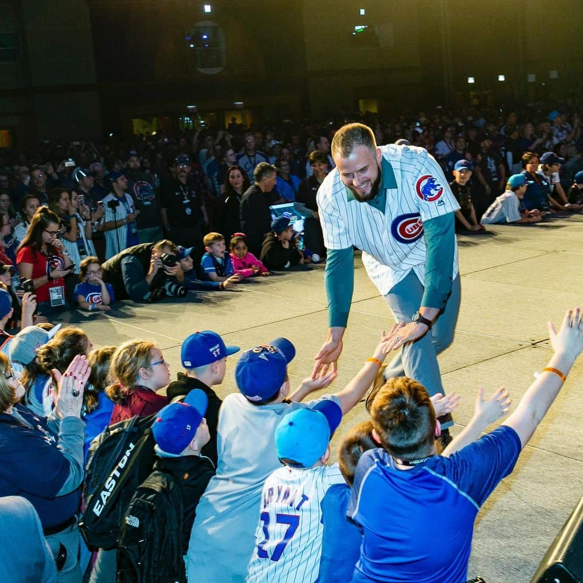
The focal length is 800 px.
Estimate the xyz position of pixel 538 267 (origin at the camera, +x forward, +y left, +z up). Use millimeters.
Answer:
(9639, -2958, 284)

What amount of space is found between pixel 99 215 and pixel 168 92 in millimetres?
17469

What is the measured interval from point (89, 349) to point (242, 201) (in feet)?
20.3

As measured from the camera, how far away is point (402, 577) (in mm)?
2461

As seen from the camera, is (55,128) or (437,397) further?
(55,128)

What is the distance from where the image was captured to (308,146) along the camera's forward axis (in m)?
17.4

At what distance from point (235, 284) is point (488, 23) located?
85.0 feet

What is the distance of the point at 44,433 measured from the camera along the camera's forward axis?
3379 mm

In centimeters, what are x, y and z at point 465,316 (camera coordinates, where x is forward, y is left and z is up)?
(783, -169, -24)

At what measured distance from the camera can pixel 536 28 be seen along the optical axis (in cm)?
3248

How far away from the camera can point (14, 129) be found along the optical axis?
976 inches

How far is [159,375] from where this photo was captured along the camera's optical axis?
3865mm

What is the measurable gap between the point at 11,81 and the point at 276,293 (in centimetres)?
1838

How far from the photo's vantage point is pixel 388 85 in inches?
1210

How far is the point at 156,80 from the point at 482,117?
35.5 ft

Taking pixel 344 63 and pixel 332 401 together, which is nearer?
pixel 332 401

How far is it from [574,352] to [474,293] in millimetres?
5907

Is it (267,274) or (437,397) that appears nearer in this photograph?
(437,397)

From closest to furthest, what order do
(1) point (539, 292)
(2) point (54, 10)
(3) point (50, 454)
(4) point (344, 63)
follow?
(3) point (50, 454), (1) point (539, 292), (2) point (54, 10), (4) point (344, 63)

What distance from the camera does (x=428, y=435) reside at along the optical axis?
2540 mm

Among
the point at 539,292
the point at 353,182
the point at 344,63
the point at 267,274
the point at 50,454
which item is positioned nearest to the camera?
the point at 50,454

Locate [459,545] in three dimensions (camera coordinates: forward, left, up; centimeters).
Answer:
(248, -52, -79)

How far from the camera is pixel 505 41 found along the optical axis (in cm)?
3193
